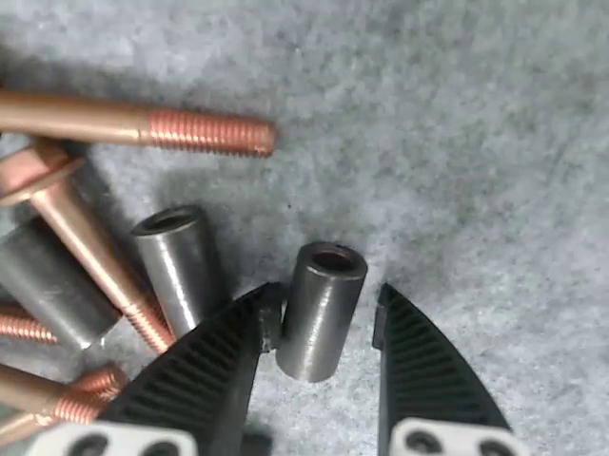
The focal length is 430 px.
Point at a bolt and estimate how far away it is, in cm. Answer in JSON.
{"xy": [87, 237], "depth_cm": 10.6}
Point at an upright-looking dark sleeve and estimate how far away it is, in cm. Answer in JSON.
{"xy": [324, 291], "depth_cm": 10.2}
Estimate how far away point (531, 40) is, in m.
0.095
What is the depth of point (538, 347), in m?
0.129
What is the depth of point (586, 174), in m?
0.107
